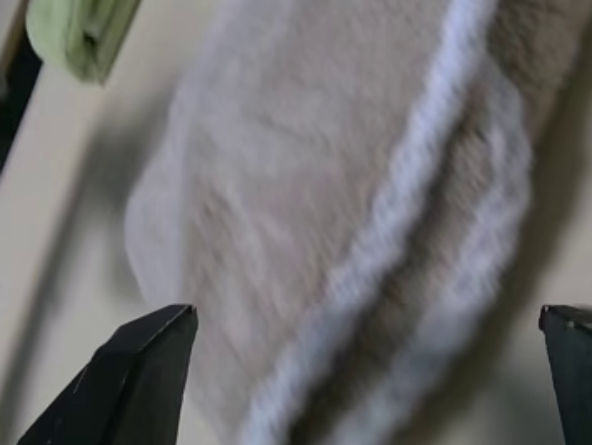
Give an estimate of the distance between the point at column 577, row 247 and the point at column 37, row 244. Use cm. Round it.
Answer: 44
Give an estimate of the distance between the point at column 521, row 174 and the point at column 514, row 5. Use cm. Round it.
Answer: 3
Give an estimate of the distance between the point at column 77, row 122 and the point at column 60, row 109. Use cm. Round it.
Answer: 7
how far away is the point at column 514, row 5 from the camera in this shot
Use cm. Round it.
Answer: 13
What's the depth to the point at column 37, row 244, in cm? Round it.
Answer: 49
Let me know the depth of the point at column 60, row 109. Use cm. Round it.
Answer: 57
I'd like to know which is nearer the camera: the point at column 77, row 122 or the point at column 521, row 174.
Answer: point at column 521, row 174
